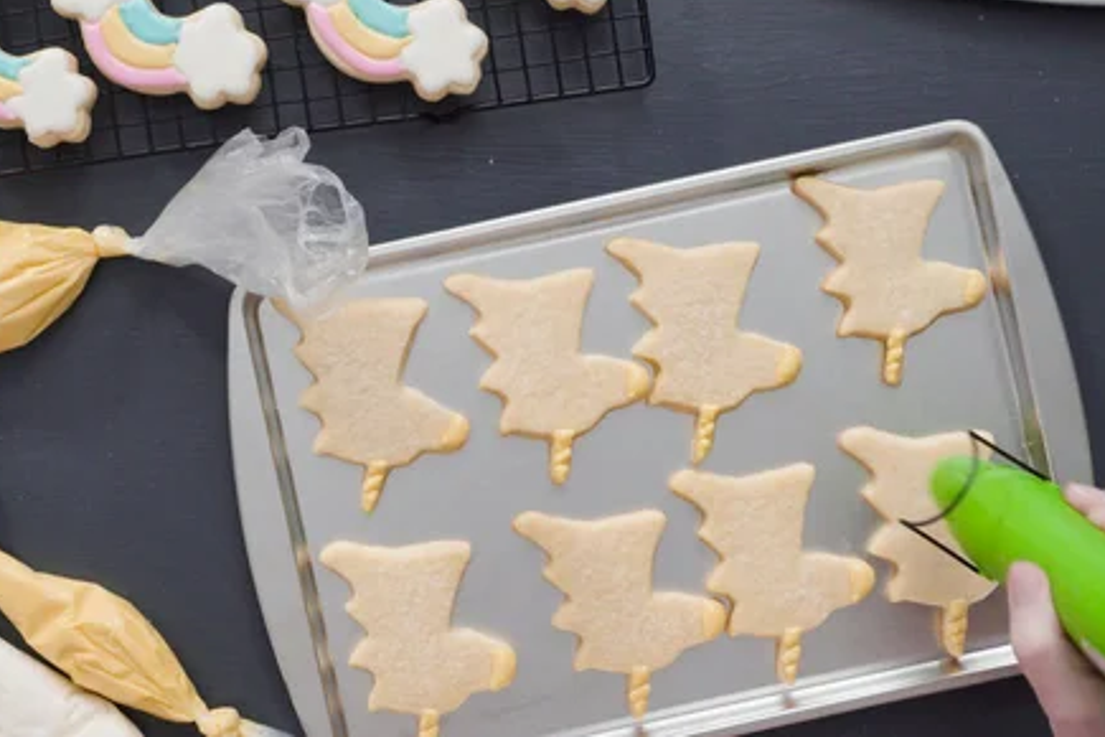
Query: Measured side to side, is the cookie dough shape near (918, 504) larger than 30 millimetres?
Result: Yes
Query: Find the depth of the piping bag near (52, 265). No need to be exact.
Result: 935 millimetres
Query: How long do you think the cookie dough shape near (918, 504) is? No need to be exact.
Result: 109 millimetres
